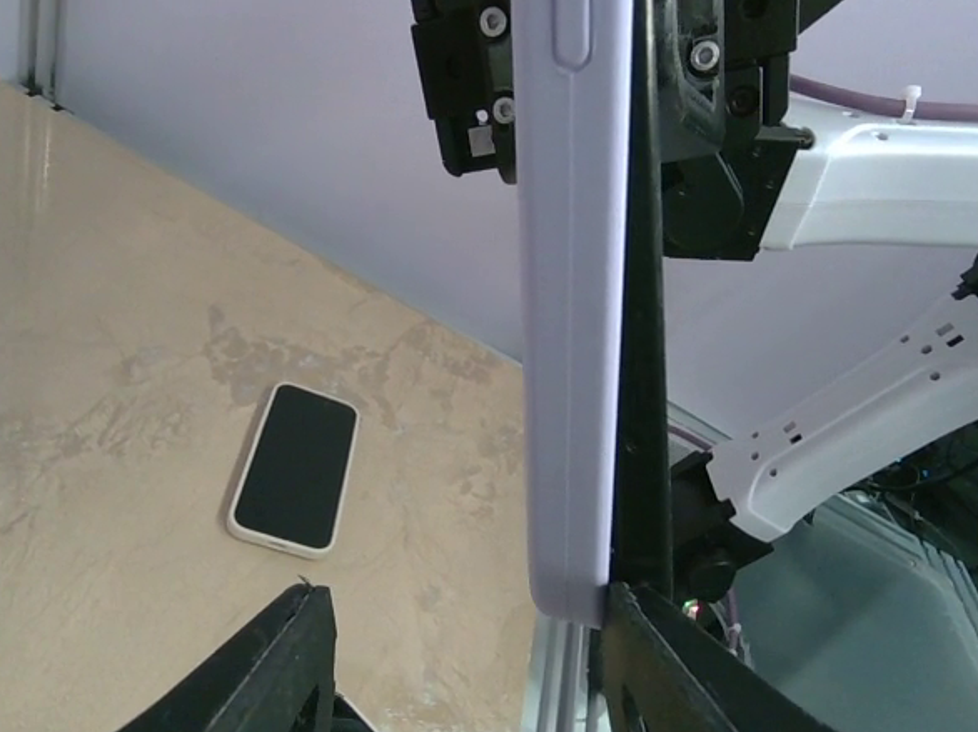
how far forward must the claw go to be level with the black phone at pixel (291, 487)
323 mm
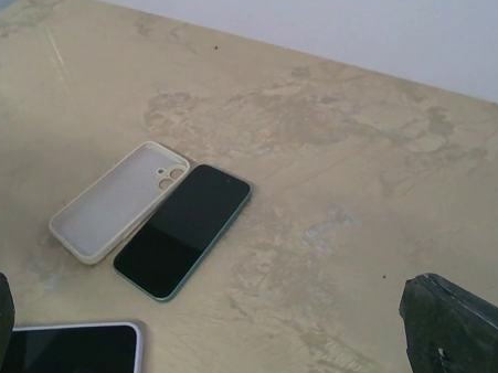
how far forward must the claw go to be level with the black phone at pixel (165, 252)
250 mm
